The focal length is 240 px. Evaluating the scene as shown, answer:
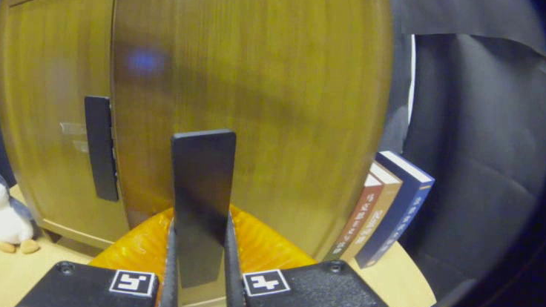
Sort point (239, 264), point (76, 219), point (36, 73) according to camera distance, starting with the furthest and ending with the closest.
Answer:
point (76, 219) → point (36, 73) → point (239, 264)

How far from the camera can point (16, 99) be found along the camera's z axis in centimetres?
17.5

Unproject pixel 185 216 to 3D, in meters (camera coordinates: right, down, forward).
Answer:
(-0.043, 0.039, 0.114)

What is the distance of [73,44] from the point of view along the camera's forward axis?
0.170m

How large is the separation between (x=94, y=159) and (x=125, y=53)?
0.580ft

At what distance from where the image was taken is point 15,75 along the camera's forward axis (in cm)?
15.9

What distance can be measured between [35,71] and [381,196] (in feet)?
1.831

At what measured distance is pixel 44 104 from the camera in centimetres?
19.2

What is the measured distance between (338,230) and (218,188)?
0.923 ft

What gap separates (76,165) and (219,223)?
0.847 feet

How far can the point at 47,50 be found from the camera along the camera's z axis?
6.34 inches

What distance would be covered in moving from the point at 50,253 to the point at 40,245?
4.3cm

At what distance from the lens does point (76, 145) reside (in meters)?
0.227

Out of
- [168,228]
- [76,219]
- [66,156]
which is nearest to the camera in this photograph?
[168,228]

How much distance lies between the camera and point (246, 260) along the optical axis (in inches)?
3.69

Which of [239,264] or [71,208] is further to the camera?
[71,208]

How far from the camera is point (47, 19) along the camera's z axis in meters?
0.141

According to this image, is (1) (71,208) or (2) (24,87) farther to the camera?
(1) (71,208)

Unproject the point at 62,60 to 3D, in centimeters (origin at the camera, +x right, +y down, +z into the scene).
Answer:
(-24.0, -11.8, 17.4)

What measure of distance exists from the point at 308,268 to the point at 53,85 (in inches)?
12.92

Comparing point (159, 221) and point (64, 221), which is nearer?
point (159, 221)

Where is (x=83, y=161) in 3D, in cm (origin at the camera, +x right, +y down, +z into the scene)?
(-24.2, 2.2, 23.8)

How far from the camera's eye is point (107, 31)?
0.174m
